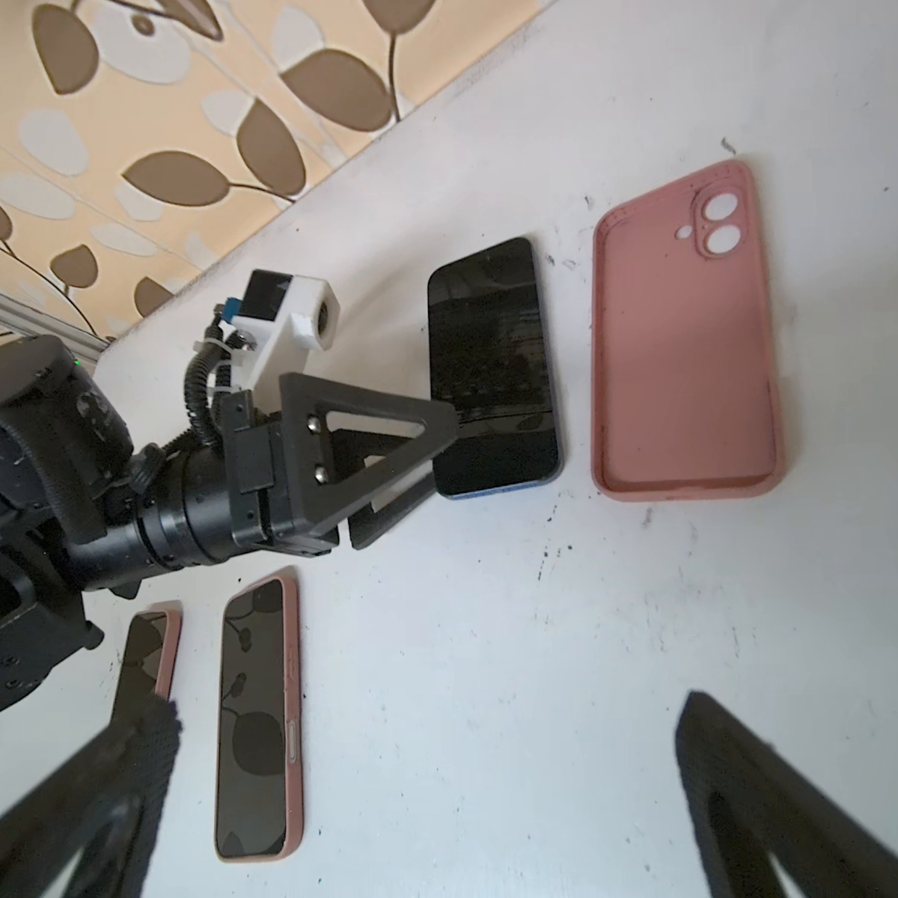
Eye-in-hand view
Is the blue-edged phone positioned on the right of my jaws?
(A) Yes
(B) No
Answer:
A
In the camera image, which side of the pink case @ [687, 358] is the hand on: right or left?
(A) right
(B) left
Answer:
B
